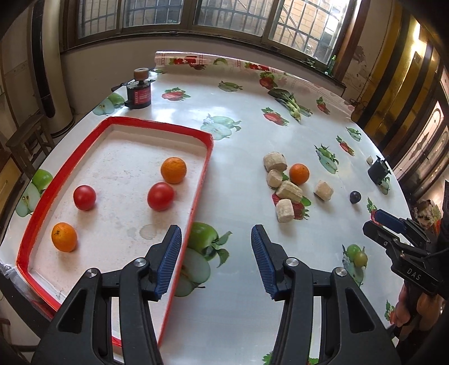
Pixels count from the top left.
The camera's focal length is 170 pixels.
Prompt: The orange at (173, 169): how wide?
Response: 3.4 cm

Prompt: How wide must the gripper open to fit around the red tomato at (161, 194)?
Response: 3.0 cm

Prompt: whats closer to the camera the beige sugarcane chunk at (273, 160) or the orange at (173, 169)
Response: The orange

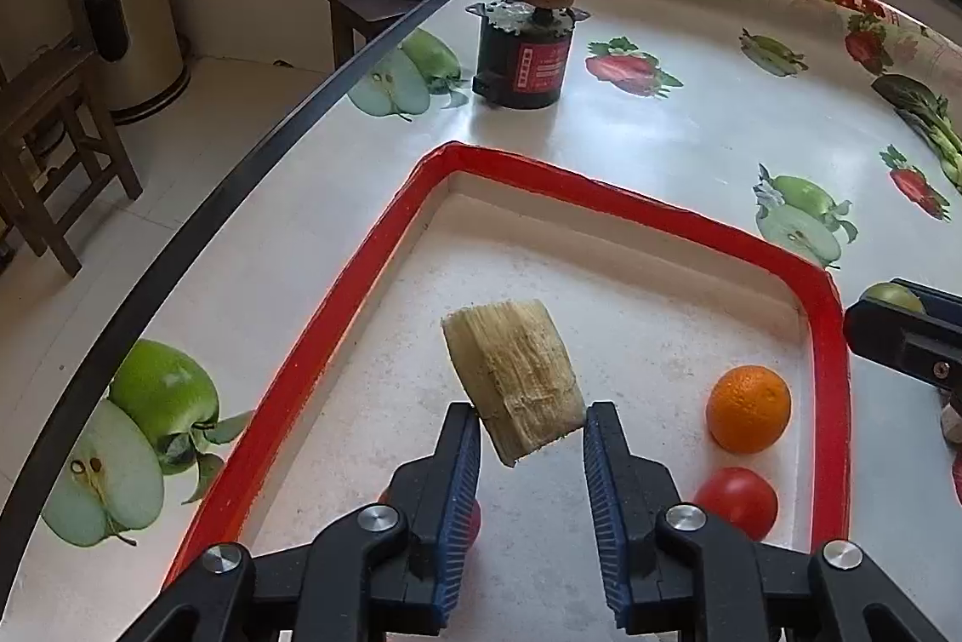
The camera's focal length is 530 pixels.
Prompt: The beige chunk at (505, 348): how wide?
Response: 2.4 cm

